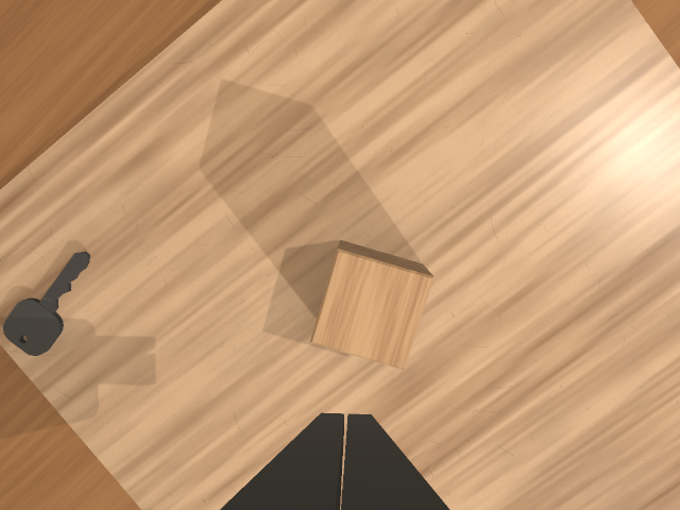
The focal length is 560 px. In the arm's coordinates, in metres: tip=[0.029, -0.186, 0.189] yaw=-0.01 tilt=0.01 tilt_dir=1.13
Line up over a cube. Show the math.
Cube: at (372, 305)
Going straight down, the gripper lands at: (351, 319)
Gap right in the picture ≈ 0.008 m
Gap up in the picture ≈ 0.006 m
Picture right, in the arm's axes = (cos(yaw), sin(yaw)) = (cos(-0.01), sin(-0.01)) = (1.000, -0.010)
Picture up, in the arm's axes = (-sin(yaw), cos(yaw)) = (0.010, 1.000)
Move = gap right · picture right + gap up · picture up = 0.008 · (1.000, -0.010) + 0.006 · (0.010, 1.000) = (0.008, 0.006) m
Target = tip + move = (0.029, -0.186) + (0.008, 0.006) = (0.037, -0.180) m
Distance to move = √(0.008² + 0.006²) = 0.010 m
Already lined up (within 0.02 m)? 0.010 < 0.02, so yes
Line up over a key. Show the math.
Key: at (43, 312)
Going straight down, the gripper lands at: (351, 319)
Gap right in the picture ≈ -0.149 m
Gap up in the picture ≈ -0.009 m
Picture right, in the arm's axes = (cos(yaw), sin(yaw)) = (cos(-0.01), sin(-0.01)) = (1.000, -0.010)
Picture up, in the arm's axes = (-sin(yaw), cos(yaw)) = (0.010, 1.000)
Move = gap right · picture right + gap up · picture up = -0.149 · (1.000, -0.010) + (-0.009) · (0.010, 1.000) = (-0.149, -0.008) m
Target = tip + move = (0.029, -0.186) + (-0.149, -0.008) = (-0.120, -0.194) m
Distance to move = √((-0.149)² + (-0.008)²) = 0.149 m
Already lined up (within 0.02 m)? 0.149 ≥ 0.02, so no
